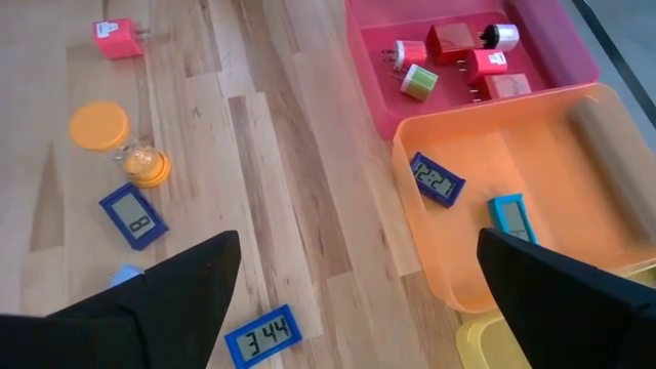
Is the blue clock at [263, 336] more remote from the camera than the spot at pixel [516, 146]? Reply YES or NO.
NO.
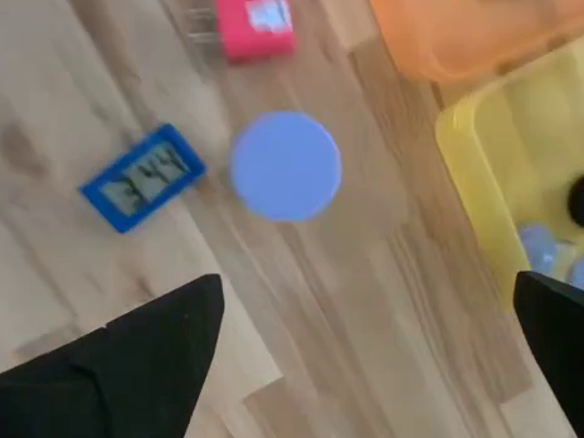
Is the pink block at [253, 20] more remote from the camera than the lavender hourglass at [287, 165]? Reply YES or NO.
YES.
